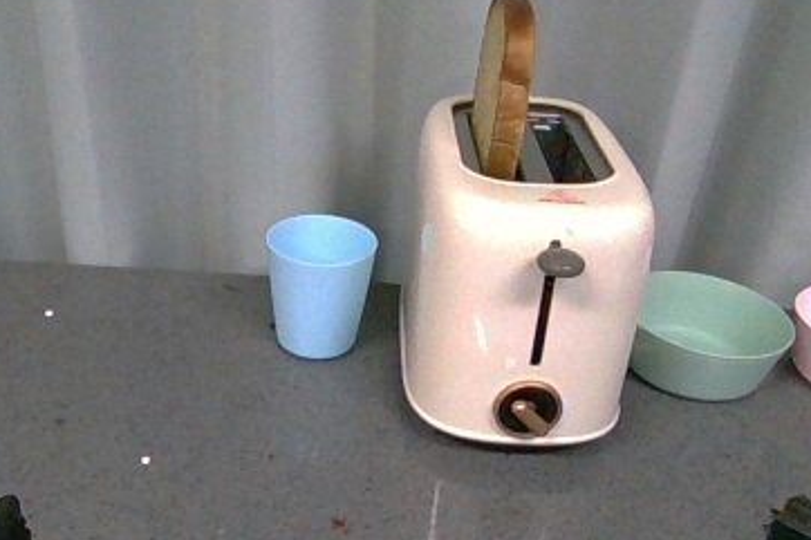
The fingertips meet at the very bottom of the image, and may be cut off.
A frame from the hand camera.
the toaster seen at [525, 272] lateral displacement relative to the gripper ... 4.2 inches to the right
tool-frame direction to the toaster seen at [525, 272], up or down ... down
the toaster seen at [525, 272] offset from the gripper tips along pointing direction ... 14.2 inches
